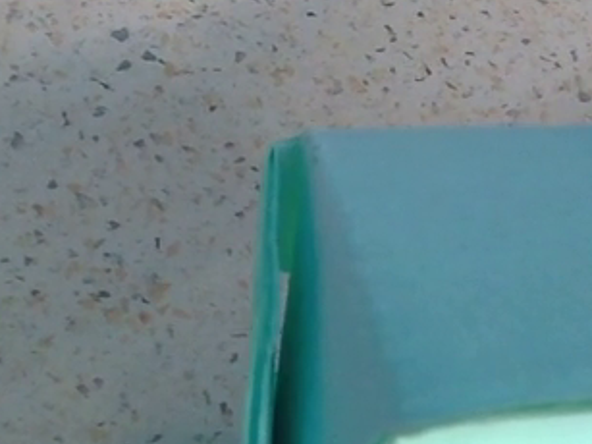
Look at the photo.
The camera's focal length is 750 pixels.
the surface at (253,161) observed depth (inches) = 7.0
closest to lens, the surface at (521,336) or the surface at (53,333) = surface at (521,336)
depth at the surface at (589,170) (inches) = 3.6
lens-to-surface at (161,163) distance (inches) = 6.7
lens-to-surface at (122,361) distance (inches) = 5.9
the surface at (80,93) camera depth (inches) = 6.7
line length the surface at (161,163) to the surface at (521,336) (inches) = 4.5
